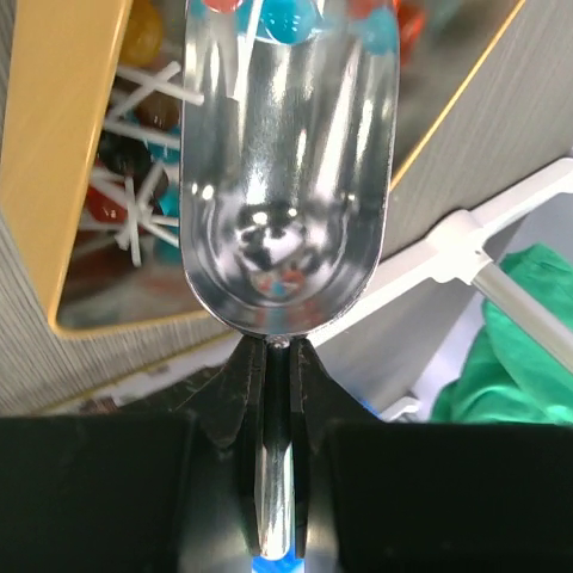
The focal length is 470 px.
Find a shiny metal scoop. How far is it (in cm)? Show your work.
Location: (284, 170)
Edges: (269, 335), (293, 46)
Span in the image = sqrt((293 - 269)**2 + (335 - 46)**2) = 290 px
Actual span ~ 7.5 cm
Depth = focal length * actual span / span in the image = 470 * 7.5 / 290 = 12.2 cm
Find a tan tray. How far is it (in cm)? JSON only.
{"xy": [67, 42], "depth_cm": 9.1}
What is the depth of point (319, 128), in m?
0.124
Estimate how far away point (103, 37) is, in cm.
8.0
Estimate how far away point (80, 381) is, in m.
0.231
